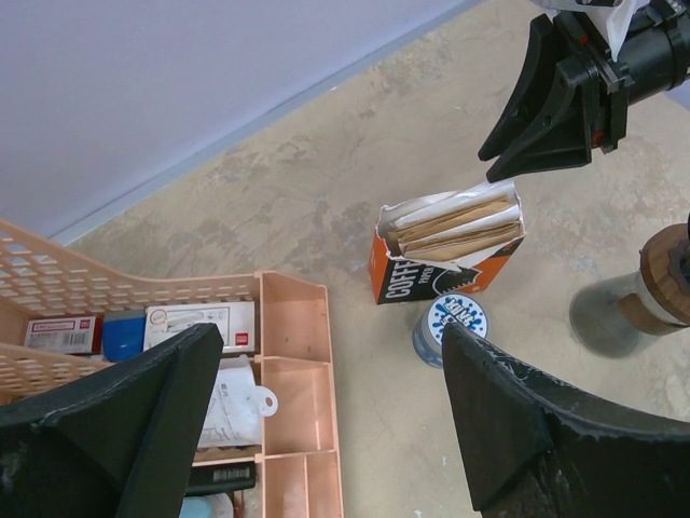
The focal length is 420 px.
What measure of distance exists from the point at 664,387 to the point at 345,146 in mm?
481

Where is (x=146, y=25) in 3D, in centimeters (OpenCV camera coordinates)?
(-20.5, -23.7, 41.5)

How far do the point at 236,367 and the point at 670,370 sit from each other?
0.476 meters

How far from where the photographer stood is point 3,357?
0.288 meters

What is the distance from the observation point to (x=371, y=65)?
645 mm

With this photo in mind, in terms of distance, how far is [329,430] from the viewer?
0.398 m

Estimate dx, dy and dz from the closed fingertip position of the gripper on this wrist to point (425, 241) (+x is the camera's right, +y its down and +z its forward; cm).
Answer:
(7.8, -4.5, 24.3)

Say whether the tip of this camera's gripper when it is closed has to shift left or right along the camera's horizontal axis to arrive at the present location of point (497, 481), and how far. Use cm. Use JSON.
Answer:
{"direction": "right", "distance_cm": 4.1}

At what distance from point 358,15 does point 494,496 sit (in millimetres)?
648

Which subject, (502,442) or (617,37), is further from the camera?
(617,37)

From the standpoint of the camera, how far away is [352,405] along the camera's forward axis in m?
0.441

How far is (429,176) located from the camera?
0.565 meters

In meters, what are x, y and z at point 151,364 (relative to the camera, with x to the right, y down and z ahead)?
(-0.048, 0.024, 0.100)

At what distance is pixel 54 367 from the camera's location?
12.83 inches

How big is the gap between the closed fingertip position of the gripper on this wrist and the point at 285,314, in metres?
0.334

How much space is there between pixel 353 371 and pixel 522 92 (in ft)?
1.020

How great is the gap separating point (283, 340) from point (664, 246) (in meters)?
0.380

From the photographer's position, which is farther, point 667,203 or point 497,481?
point 667,203

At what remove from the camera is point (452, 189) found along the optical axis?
0.559 metres

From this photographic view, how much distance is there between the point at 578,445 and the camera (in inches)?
2.39

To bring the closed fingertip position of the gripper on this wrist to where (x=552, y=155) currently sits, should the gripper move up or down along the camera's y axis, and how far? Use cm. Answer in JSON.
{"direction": "up", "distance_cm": 11.0}

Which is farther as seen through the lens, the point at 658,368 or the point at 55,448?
the point at 658,368

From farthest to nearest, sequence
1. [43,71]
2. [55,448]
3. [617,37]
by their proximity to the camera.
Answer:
[43,71] > [617,37] > [55,448]

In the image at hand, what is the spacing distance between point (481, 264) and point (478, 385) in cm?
33.2

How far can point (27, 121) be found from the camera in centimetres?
40.5

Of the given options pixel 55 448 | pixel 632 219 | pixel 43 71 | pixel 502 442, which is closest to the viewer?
pixel 55 448

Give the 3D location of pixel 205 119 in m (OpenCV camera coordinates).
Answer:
(-0.191, -0.188, 0.548)
